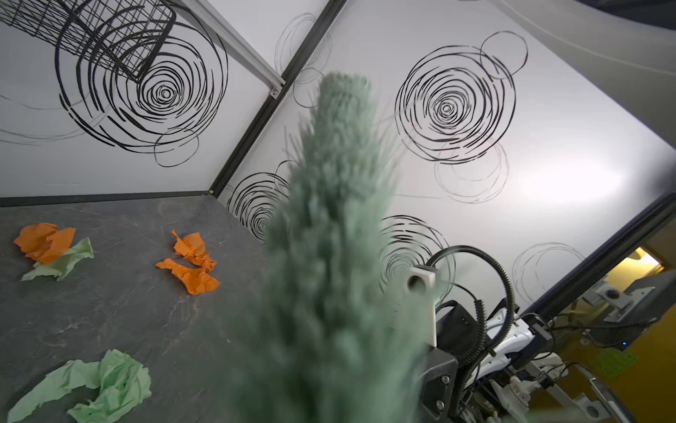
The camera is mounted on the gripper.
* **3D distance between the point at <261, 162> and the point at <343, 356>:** 82.5 centimeters
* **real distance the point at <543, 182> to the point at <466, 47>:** 41.5 centimeters
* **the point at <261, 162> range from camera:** 83.2 centimeters
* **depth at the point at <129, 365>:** 31.2 centimeters
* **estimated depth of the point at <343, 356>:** 8.2 centimeters
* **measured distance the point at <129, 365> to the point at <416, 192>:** 71.6 centimeters
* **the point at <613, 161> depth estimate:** 61.9 centimeters
